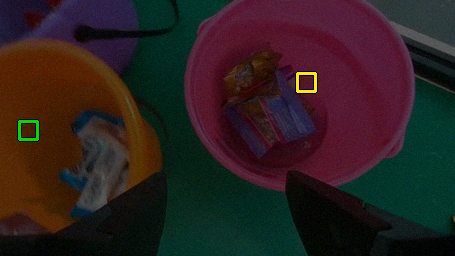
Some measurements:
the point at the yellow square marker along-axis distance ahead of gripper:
0.175 m
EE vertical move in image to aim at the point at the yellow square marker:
up
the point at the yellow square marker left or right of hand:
right
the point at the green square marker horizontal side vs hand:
left
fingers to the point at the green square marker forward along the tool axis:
0.135 m
